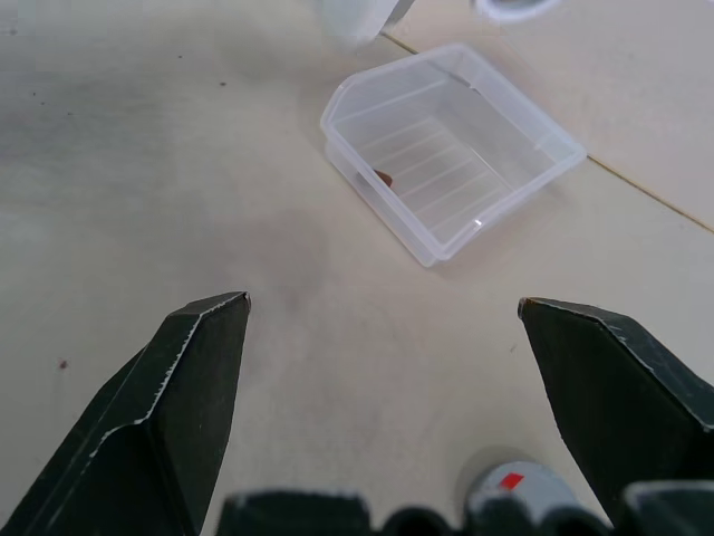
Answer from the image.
Work out how far pixel (331,257) is from pixel (674,374). I need it in centimetres. Leave out the unit.
Answer: 15.7
i need the depth for pixel (295,363)
I need it in centimetres. Leave out the unit.
Answer: 17.9
For this image, is pixel (674,374) less than 20cm away from the camera? Yes or no?
Answer: yes
How far away from the viewer does pixel (150,175) sit? I need it in centimetres. Leave out the unit.
Answer: 20.9
